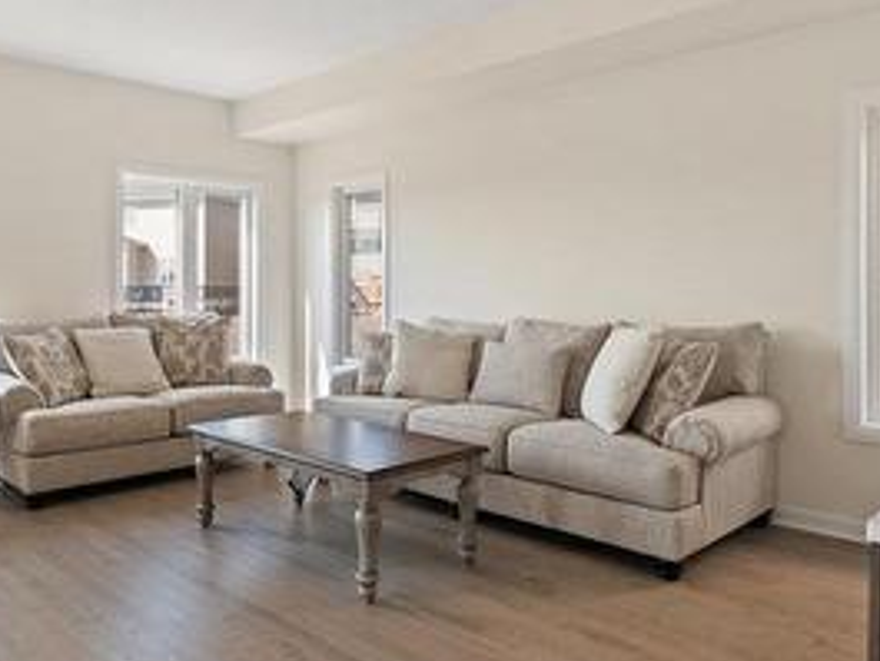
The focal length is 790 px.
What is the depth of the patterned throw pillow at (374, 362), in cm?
474.0
